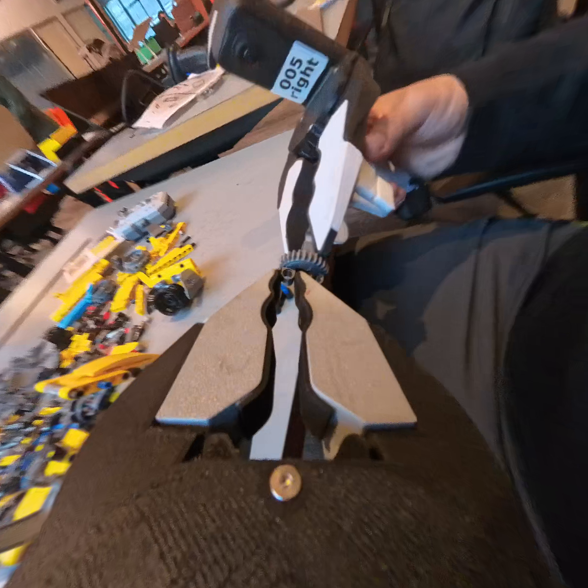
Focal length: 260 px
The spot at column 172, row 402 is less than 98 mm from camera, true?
yes

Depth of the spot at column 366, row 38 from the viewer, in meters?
About 0.800 m.

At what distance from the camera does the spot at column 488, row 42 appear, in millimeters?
I'd estimate 583 mm.

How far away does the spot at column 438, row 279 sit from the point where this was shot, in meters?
Around 0.283 m.

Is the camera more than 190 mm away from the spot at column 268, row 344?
no

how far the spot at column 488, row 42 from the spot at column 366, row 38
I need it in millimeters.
Somewhere around 367 mm.

